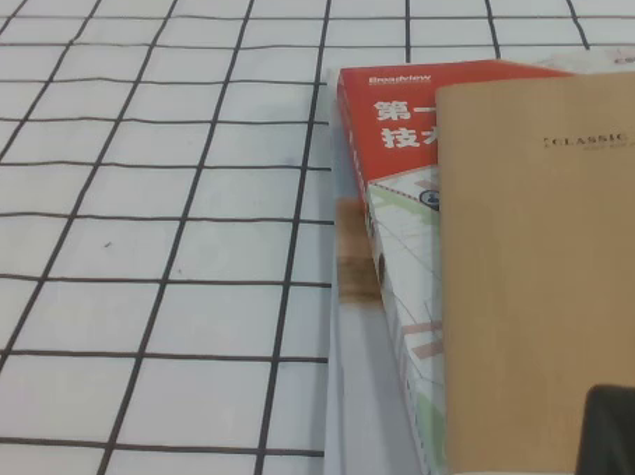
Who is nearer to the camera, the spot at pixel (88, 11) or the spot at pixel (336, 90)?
the spot at pixel (336, 90)
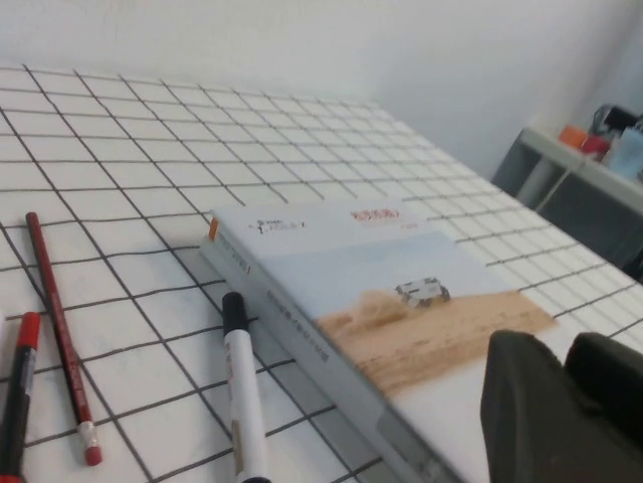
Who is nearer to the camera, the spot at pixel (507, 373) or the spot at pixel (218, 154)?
the spot at pixel (507, 373)
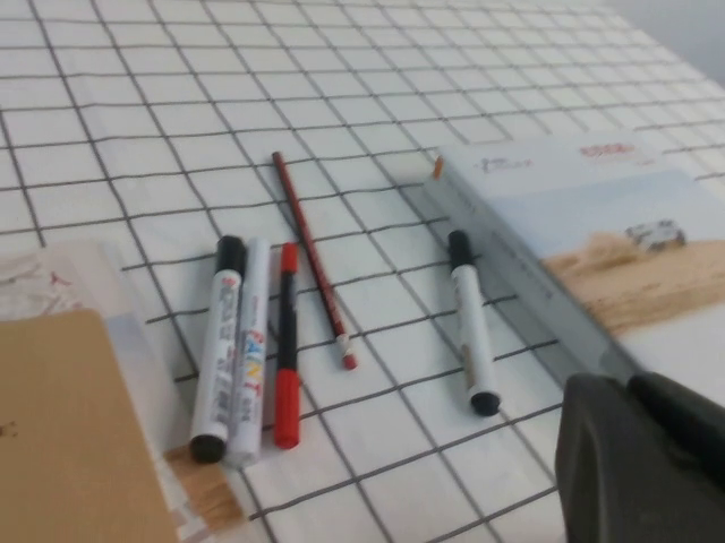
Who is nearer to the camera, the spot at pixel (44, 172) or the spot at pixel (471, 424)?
the spot at pixel (471, 424)
